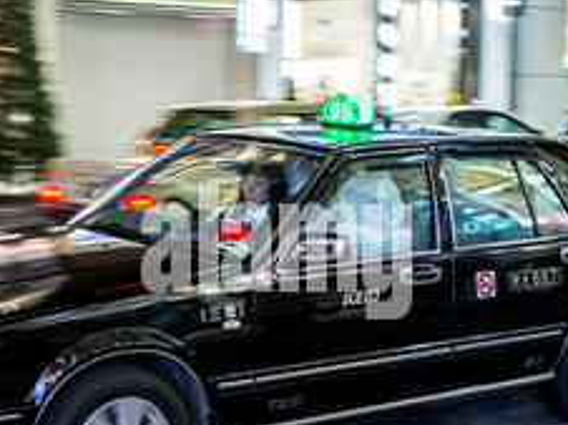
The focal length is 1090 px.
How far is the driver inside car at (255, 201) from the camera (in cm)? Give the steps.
Endpoints: (265, 162), (246, 239)
Actual size ≈ 34.9 cm
Size in the image = sqrt((265 - 246)^2 + (239 - 162)^2) = 79 px
Depth = focal length * actual size / size in the image = 1090 * 34.9 / 79 = 481.5 cm
